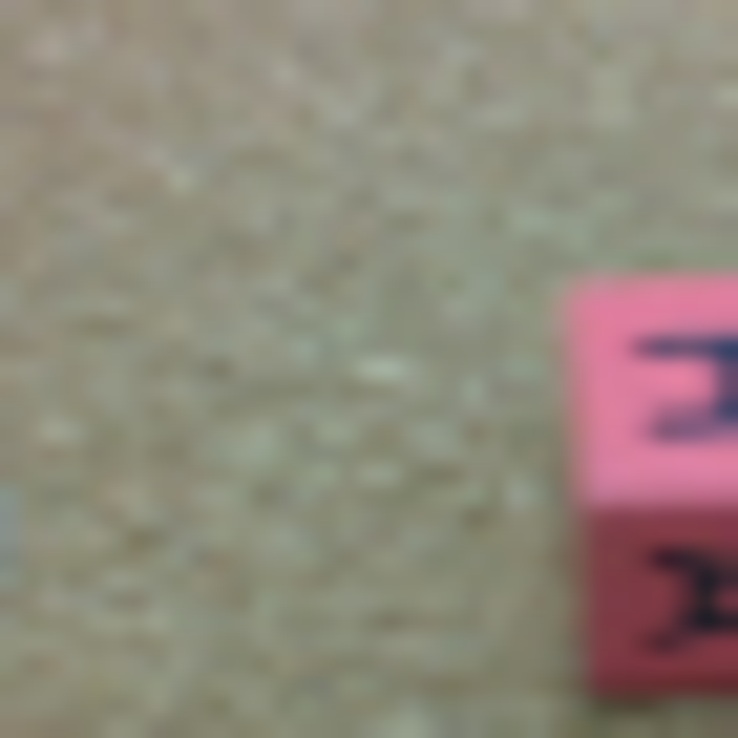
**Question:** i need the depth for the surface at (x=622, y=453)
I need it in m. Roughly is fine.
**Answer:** Approximately 0.23 m.

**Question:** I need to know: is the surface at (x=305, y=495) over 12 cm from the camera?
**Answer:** Yes.

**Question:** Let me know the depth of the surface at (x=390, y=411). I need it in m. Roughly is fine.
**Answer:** Approximately 0.28 m.

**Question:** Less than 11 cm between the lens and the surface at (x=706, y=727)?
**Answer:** No.

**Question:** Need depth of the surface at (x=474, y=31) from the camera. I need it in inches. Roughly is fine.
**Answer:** Approximately 13 in.

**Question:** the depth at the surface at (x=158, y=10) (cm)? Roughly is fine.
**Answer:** Approximately 34 cm.

